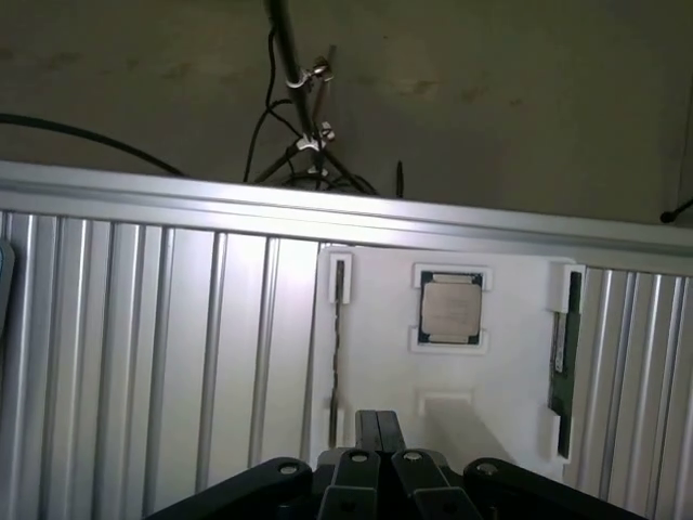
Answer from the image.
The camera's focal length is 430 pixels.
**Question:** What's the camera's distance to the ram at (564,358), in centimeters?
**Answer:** 30.9 cm

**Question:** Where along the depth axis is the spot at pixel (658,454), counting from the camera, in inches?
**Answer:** 13.4 in

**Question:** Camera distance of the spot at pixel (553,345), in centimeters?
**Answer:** 32.1 cm

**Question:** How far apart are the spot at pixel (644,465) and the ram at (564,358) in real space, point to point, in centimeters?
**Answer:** 12.6 cm

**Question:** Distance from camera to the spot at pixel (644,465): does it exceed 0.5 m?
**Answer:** no

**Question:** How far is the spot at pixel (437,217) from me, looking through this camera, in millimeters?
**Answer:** 326 mm

